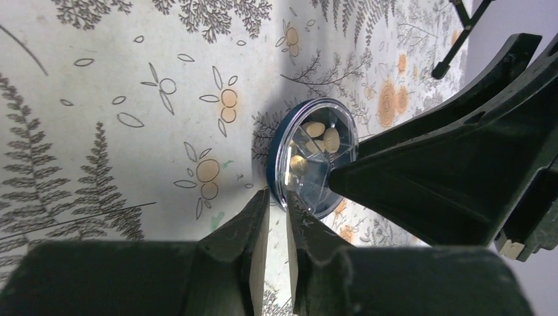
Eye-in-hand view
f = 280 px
<question>Checking: how far is point (20, 148) from my camera right now? A rough figure will do.</question>
<answer>About 0.08 m</answer>
<question>How much distance separates the camera from point (151, 210)? A rough figure will do.</question>
<answer>About 0.12 m</answer>
<question>Which is more close to camera, point (303, 257) or point (120, 54)?</question>
<answer>Point (303, 257)</answer>
<question>How far does point (168, 237) lie from the point of view of this shot? A rough figure will do.</question>
<answer>About 0.12 m</answer>
<question>i need the depth for point (253, 146)
A rough figure will do.</question>
<answer>About 0.15 m</answer>
<question>I want to know how far point (518, 135) is from the camera. A rough figure will do.</question>
<answer>About 0.11 m</answer>
<question>Distance from point (20, 148) to point (303, 257)? A rough figure will do.</question>
<answer>About 0.09 m</answer>
